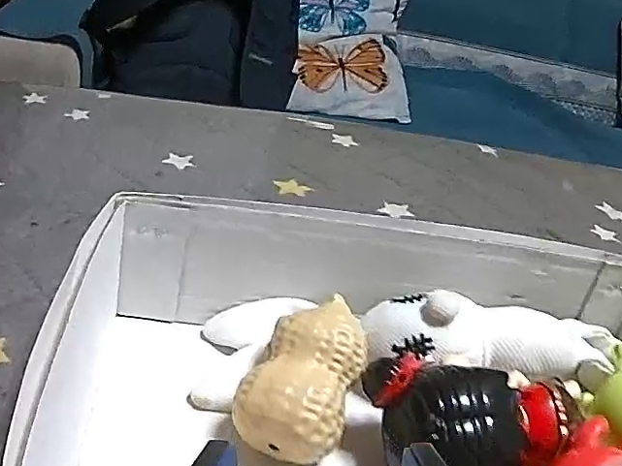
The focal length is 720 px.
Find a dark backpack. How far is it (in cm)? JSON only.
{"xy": [192, 25], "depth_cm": 125.0}
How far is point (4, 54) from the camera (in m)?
1.134
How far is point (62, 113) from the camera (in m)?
0.547
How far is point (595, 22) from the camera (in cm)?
186.1
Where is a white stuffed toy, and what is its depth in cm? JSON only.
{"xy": [474, 329], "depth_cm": 31.8}
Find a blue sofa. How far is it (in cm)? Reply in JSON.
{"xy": [511, 60], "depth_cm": 185.9}
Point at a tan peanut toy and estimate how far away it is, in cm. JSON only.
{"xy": [302, 383], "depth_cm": 27.6}
